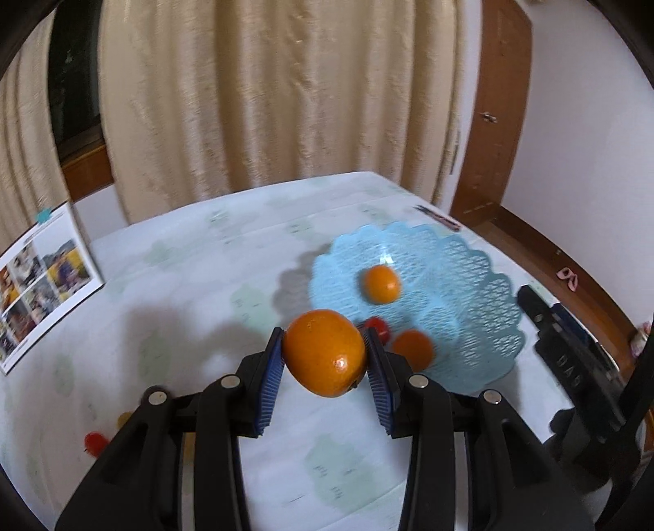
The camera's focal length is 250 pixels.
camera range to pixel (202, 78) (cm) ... 43.2
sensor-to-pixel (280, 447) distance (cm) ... 15.6
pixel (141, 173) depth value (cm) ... 47.2
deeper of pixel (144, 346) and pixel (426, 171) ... pixel (426, 171)
